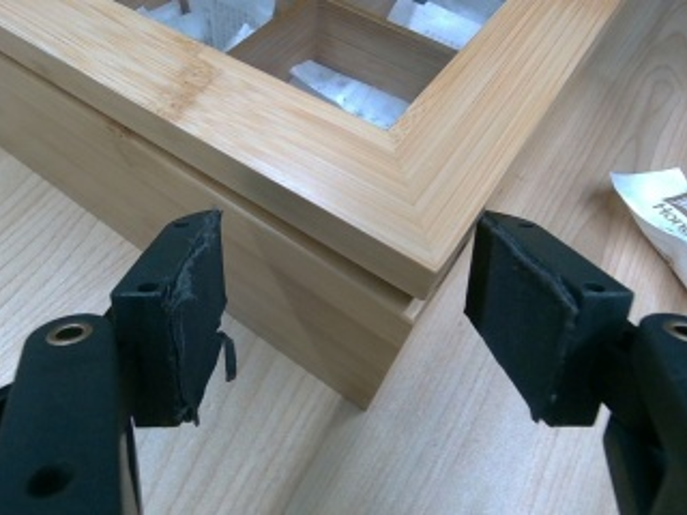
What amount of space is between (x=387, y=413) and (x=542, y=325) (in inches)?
3.58

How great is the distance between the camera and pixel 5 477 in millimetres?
43

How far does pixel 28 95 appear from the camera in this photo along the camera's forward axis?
0.134 meters

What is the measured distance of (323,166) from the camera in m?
0.091

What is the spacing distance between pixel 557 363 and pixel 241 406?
108 mm

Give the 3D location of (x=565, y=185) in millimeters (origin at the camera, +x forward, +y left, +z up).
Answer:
(217, -100, 33)

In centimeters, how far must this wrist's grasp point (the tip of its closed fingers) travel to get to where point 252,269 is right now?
2.8

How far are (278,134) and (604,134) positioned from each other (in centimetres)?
20.7

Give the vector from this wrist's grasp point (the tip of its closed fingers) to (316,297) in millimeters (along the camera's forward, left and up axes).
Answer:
(1, 10, -8)

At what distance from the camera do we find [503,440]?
155mm

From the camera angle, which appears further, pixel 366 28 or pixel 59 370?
pixel 366 28

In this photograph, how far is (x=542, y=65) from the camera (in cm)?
10.3

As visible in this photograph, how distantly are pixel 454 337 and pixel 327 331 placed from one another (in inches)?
2.62

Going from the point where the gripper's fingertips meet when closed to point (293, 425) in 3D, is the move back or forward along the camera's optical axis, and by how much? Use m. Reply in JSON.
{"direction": "forward", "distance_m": 0.039}

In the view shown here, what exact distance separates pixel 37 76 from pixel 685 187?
254 mm

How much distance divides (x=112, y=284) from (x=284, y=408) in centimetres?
8.0

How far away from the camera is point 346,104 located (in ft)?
0.501

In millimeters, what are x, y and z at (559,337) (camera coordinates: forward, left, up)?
(73, -33, -12)

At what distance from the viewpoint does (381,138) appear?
9.2 centimetres

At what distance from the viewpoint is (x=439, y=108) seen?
95mm

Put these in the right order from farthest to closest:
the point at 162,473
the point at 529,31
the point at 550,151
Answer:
the point at 550,151 → the point at 162,473 → the point at 529,31

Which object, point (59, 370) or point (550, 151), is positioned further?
point (550, 151)

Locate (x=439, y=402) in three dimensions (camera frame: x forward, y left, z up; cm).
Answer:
(16.0, -3.2, -4.9)

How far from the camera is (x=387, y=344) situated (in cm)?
10.9

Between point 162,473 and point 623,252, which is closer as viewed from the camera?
point 162,473

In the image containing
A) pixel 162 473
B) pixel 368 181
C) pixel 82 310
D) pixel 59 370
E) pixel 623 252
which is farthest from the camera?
pixel 623 252

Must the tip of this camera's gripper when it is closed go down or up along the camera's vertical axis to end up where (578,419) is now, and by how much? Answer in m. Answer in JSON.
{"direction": "down", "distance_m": 0.024}
